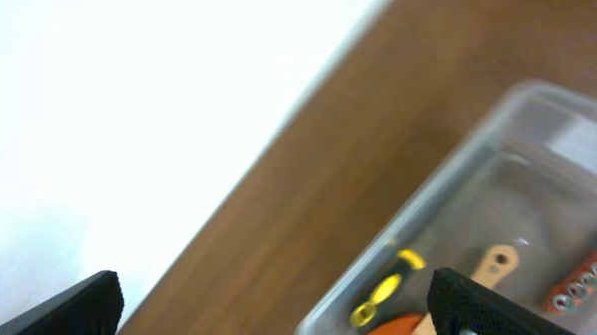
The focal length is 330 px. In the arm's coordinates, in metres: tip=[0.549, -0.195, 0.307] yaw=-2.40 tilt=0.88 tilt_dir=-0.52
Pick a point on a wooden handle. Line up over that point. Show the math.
Wooden handle: at (500, 261)
Going straight down, the gripper lands at: (370, 295)
Offset right in the picture ≈ 0.133 m
Offset up in the picture ≈ 0.033 m
Picture right, in the arm's axes = (cos(yaw), sin(yaw)) = (cos(-2.40), sin(-2.40)) = (-0.737, -0.675)
Picture up, in the arm's axes = (-sin(yaw), cos(yaw)) = (0.675, -0.737)
Move = offset right × picture right + offset up × picture up = 0.133 × (-0.737, -0.675) + 0.033 × (0.675, -0.737) = (-0.076, -0.114) m
New position = tip + move = (0.549, -0.195) + (-0.076, -0.114) = (0.473, -0.309) m
Length of the move = √((-0.076)² + (-0.114)²) = 0.137 m
Lined up already (within 0.02 m)? 0.137 ≥ 0.02, so no
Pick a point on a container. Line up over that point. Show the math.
Container: at (509, 194)
Going straight down, the gripper lands at: (370, 295)
Offset right in the picture ≈ 0.158 m
Offset up in the picture ≈ 0.105 m
Picture right, in the arm's axes = (cos(yaw), sin(yaw)) = (cos(-2.40), sin(-2.40)) = (-0.737, -0.675)
Picture up, in the arm's axes = (-sin(yaw), cos(yaw)) = (0.675, -0.737)
Move = offset right × picture right + offset up × picture up = 0.158 × (-0.737, -0.675) + 0.105 × (0.675, -0.737) = (-0.046, -0.184) m
New position = tip + move = (0.549, -0.195) + (-0.046, -0.184) = (0.503, -0.379) m
Length of the move = √((-0.046)² + (-0.184)²) = 0.190 m
Lined up already (within 0.02 m)? 0.190 ≥ 0.02, so no
